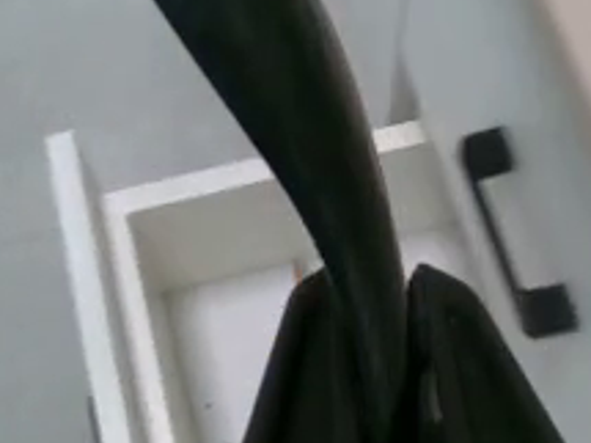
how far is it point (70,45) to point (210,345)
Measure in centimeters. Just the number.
68.7
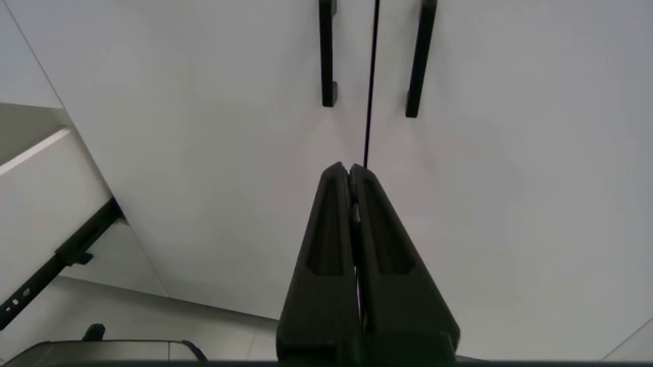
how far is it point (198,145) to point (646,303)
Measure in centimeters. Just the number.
59.9
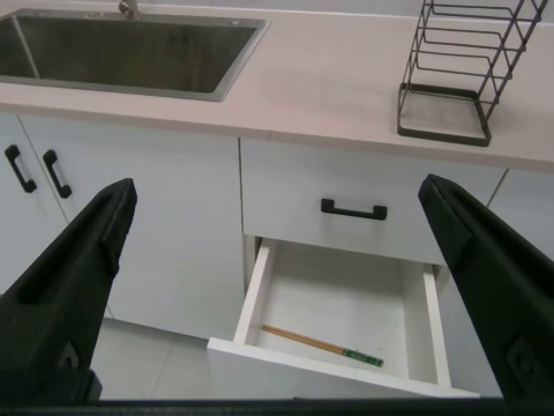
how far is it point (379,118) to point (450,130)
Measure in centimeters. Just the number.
9.7
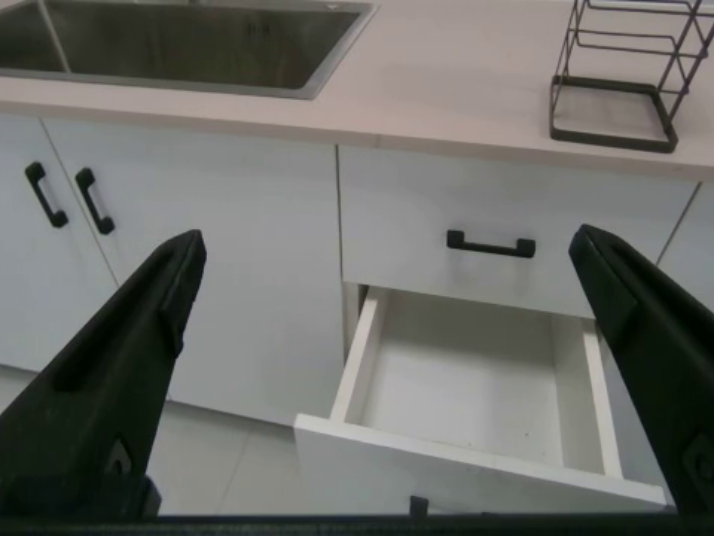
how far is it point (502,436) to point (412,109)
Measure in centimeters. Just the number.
46.8
